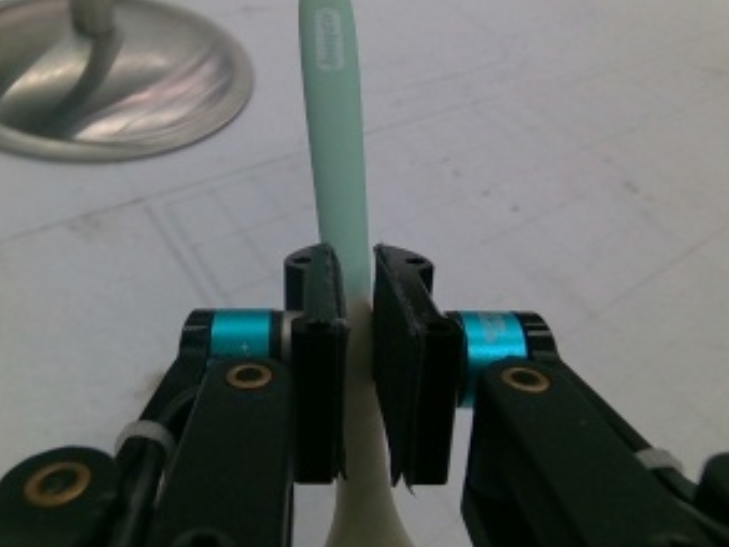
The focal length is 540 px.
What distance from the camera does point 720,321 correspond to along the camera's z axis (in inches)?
9.13

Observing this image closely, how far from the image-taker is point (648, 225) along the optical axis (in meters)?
0.26

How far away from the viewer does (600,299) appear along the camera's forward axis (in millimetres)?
223

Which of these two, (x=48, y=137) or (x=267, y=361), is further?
(x=48, y=137)

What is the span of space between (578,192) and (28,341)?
23.9cm

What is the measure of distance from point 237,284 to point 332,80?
0.09m

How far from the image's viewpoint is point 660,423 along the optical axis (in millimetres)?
191

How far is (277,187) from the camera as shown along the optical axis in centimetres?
22.0

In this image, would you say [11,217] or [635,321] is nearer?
[11,217]

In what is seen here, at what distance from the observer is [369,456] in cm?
10.6

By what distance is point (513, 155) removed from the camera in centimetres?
27.6

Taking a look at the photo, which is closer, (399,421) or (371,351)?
(399,421)

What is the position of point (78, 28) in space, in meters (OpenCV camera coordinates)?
(-0.130, -0.112, 0.229)

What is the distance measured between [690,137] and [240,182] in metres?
0.27

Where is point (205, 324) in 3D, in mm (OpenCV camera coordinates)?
(-25, 8, 83)

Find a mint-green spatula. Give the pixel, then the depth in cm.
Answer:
(334, 130), 11.5 cm

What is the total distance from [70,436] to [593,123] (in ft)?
0.99

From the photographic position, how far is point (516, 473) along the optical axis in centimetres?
6.4
